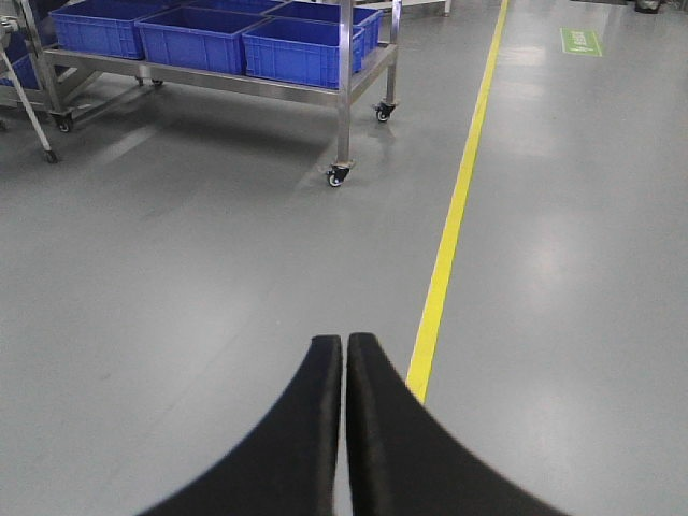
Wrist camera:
[request] which is nearer, the point at <608, 166> or the point at <470, 263>
[reply] The point at <470, 263>
[request] Which is at a greater distance from the camera, the point at <247, 397> or the point at <468, 106>?
[reply] The point at <468, 106>
[request] how far between the point at <470, 263> and the point at <51, 111>
(Unit: m)
[reply] ~2.16 meters
